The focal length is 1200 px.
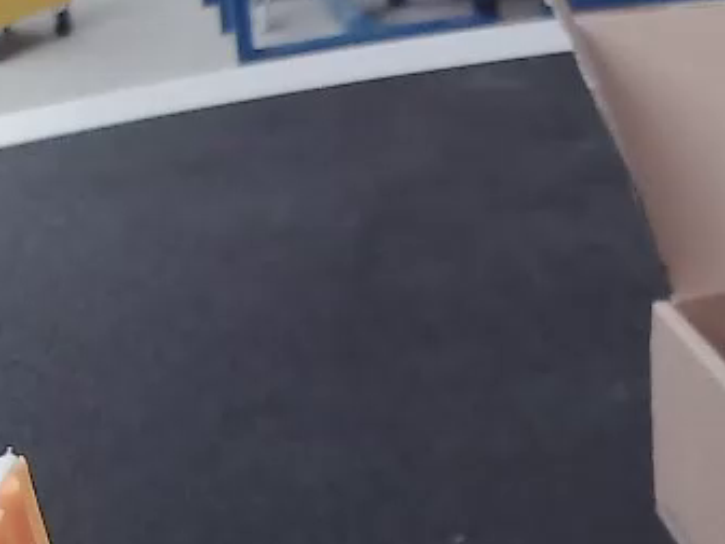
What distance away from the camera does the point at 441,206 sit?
0.72m

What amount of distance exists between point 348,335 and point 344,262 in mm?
87

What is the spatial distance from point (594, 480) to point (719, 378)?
0.396 feet

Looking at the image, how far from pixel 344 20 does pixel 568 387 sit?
339.7 cm

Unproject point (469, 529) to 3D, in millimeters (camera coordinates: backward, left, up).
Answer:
(-435, -39, -96)

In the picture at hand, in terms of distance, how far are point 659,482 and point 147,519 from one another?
0.20 m

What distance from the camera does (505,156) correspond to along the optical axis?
0.78 metres

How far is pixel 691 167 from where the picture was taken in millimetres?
412

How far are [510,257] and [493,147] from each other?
17.9 centimetres

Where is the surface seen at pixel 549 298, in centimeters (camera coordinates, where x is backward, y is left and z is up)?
(-59.5, -9.4, -1.4)

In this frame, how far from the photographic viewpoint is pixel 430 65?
1009 millimetres

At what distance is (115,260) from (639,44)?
374 millimetres

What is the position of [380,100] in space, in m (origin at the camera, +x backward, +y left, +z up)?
(-0.928, -0.013, 0.134)

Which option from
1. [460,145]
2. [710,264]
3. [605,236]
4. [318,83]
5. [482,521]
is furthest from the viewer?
[318,83]

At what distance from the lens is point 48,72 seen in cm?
440.9

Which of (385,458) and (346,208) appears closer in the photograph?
(385,458)

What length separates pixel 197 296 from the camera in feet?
2.10

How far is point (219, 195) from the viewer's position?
0.78m

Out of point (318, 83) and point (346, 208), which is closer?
point (346, 208)

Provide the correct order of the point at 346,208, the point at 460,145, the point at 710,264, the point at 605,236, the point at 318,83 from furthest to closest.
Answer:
1. the point at 318,83
2. the point at 460,145
3. the point at 346,208
4. the point at 605,236
5. the point at 710,264

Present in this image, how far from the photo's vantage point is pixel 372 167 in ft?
2.60

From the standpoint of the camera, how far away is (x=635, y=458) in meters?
0.46

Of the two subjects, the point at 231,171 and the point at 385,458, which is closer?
the point at 385,458
